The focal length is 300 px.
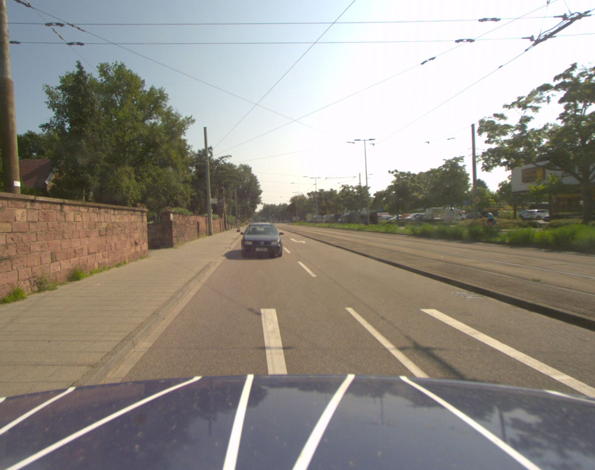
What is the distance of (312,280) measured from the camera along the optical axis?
27.7 ft

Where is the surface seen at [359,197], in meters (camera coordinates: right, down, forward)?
(12.80, -8.21, 68.04)

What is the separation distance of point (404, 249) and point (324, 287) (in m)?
9.16

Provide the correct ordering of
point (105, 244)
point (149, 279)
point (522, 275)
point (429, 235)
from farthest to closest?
point (429, 235), point (522, 275), point (105, 244), point (149, 279)

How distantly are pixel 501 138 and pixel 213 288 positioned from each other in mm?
27579

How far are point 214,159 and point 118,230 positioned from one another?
135ft

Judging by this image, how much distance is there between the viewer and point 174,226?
16.1 meters

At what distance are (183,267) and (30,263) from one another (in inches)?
180

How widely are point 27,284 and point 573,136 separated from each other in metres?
31.7

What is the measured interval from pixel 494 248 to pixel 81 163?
2249 cm

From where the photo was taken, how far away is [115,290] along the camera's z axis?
6119 millimetres

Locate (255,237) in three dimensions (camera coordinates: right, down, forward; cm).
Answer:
(-191, 11, 1257)

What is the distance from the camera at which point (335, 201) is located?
7121 centimetres

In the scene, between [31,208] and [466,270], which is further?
[466,270]

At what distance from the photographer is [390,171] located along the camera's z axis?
5256 cm

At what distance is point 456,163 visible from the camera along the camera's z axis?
46338 mm

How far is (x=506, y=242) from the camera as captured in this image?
614 inches

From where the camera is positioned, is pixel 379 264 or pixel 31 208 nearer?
pixel 31 208

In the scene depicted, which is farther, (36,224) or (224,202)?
(224,202)

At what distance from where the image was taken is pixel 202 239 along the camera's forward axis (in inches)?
919

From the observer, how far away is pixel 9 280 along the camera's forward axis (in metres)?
4.63

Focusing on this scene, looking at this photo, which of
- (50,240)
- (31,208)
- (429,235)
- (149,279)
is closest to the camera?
(31,208)

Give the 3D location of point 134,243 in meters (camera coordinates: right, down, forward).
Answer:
(-6.01, 0.31, 10.08)
